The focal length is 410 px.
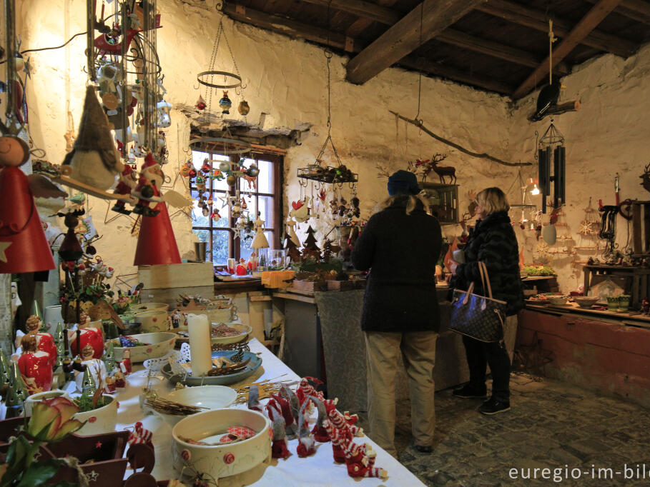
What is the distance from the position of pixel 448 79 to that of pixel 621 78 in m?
1.74

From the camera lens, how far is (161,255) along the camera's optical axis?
1.07 m

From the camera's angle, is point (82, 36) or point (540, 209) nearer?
point (82, 36)

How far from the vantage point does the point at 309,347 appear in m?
3.17

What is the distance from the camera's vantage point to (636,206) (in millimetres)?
3740

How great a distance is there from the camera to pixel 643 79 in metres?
4.03

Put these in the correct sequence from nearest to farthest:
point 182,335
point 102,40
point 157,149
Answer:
point 102,40
point 157,149
point 182,335

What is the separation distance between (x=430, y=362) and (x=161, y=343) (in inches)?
57.5

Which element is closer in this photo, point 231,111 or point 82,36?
point 82,36

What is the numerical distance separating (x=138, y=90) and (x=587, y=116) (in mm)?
4716

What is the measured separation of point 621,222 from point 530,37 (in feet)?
6.94

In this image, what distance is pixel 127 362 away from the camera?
1.48m

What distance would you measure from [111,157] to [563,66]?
5309 millimetres

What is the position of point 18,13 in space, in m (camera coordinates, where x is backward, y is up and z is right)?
(-2.11, 1.16, -1.55)

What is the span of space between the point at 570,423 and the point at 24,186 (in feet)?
10.8

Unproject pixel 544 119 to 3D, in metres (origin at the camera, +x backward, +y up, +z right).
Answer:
(-4.88, 1.48, 2.62)

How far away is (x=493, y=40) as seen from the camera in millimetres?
4288

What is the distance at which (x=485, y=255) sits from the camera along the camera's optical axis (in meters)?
2.68

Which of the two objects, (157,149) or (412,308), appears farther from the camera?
(412,308)

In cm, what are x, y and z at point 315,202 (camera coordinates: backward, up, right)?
(-408, 41, -9)

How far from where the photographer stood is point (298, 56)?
385cm

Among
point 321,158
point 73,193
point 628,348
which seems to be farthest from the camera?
point 321,158

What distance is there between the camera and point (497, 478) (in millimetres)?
2128
